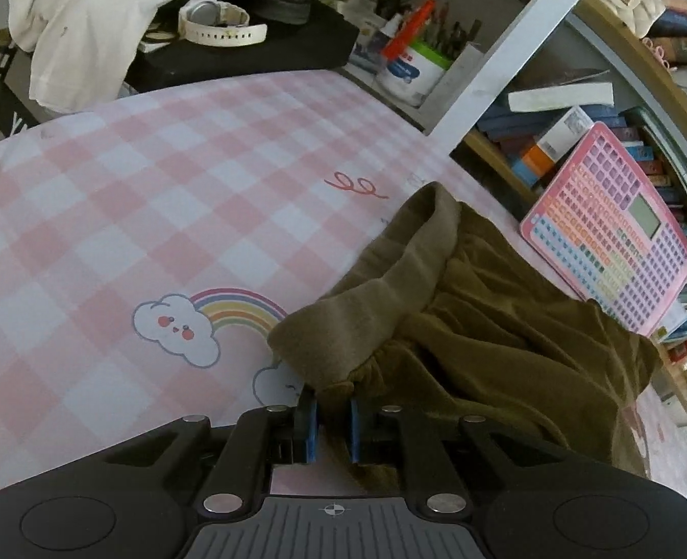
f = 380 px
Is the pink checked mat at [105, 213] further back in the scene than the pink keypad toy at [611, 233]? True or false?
False.
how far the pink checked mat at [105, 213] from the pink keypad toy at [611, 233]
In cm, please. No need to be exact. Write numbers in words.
Fifty-seven centimetres.
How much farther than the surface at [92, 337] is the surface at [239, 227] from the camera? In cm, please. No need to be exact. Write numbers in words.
Eight centimetres.
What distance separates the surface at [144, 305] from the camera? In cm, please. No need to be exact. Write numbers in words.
Fifteen centimetres.
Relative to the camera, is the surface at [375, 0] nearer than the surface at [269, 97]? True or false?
False.
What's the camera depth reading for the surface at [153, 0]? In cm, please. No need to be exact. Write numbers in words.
Twenty-six centimetres.
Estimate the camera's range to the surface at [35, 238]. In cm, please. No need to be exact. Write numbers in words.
Fourteen centimetres.
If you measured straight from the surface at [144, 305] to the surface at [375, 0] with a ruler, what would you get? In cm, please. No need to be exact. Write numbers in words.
Sixty-nine centimetres.
